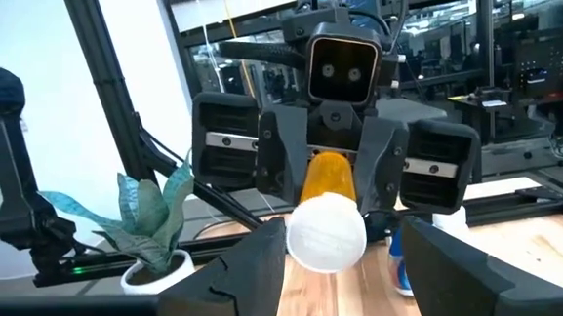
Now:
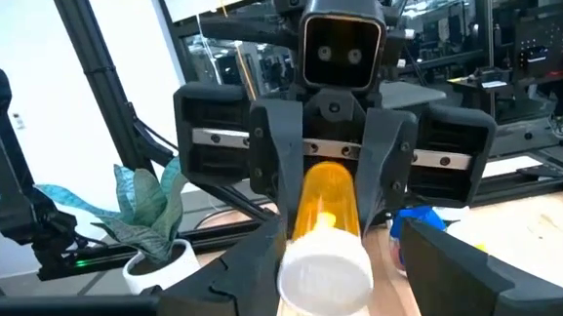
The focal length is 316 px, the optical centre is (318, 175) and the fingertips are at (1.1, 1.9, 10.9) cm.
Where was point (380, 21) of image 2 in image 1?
[376, 44]
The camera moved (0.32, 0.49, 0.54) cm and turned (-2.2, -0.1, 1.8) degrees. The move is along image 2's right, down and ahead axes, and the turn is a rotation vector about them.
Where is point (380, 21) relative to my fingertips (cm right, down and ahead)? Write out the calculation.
Same point in image 1: (376, 44)
Lens distortion: small
Corrected for the turn = (376, 44) rotated by (2.2, 0.1, -1.8) degrees = (373, 28)
Shift in x = 373 − 380 = -7 px, too small to triangulate
Depth by eye ≈ 16.5 cm
Right of the camera = (x − centre x) × depth ÷ focal length = (380 − 318) × 16.5 ÷ 316 = 3.2 cm
Down from the camera = (y − centre y) × depth ÷ focal length = (21 − 175) × 16.5 ÷ 316 = -8.0 cm
From the fingertips = (right, down, depth) − fingertips = (3.2, -8.0, 16.5) − (1.1, 1.9, 10.9) = (2.1, -9.9, 5.6) cm
Is that point where the fingertips would close? no
